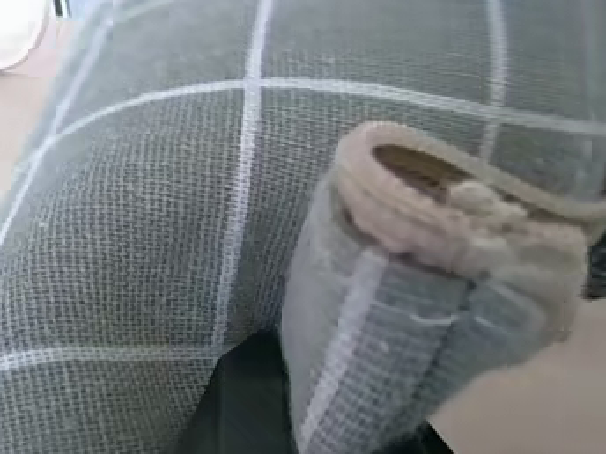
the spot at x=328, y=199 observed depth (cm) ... 6
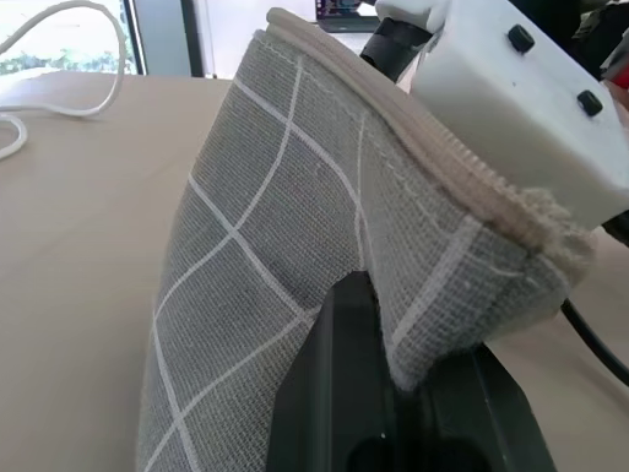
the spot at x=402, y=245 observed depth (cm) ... 7
